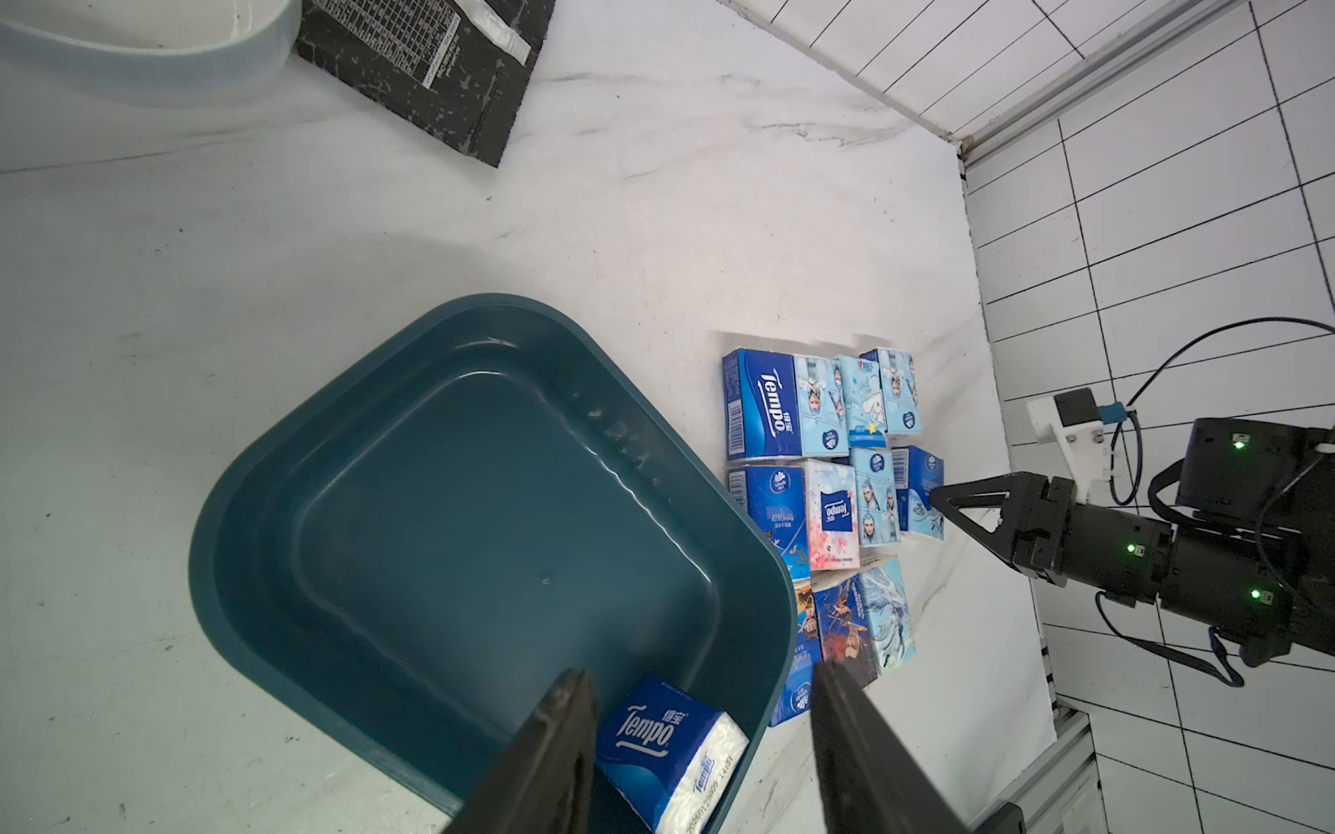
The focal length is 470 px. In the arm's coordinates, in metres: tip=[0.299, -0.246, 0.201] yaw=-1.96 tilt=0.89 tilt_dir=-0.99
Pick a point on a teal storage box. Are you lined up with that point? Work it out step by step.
Teal storage box: at (470, 506)
Going straight down, the gripper lands at: (491, 593)
Gap right in the picture ≈ -0.014 m
Gap up in the picture ≈ 0.041 m
Picture right, in the arm's axes = (cos(yaw), sin(yaw)) = (cos(-1.96), sin(-1.96)) = (-0.379, -0.925)
Picture up, in the arm's axes = (-sin(yaw), cos(yaw)) = (0.925, -0.379)
Move = gap right * picture right + gap up * picture up = -0.014 * (-0.379, -0.925) + 0.041 * (0.925, -0.379) = (0.043, -0.003) m
New position = tip + move = (0.299, -0.246) + (0.043, -0.003) = (0.342, -0.249) m
Distance to move = sqrt(0.043^2 + (-0.003)^2) = 0.043 m
Lined up (within 0.02 m)? 0.043 >= 0.02, so no
